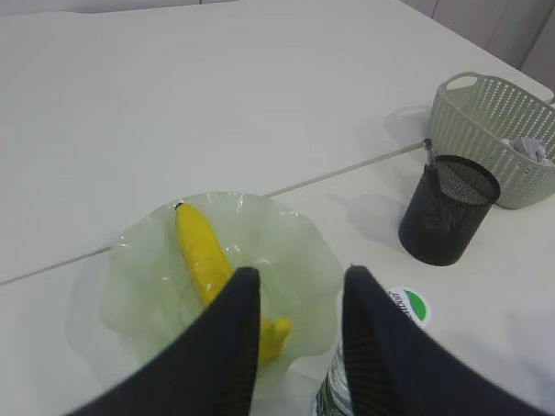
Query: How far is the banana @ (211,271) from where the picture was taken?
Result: 43.4 cm
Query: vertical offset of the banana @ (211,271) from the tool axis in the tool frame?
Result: 16.4 cm down
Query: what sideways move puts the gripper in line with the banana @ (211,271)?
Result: 8.4 cm to the left
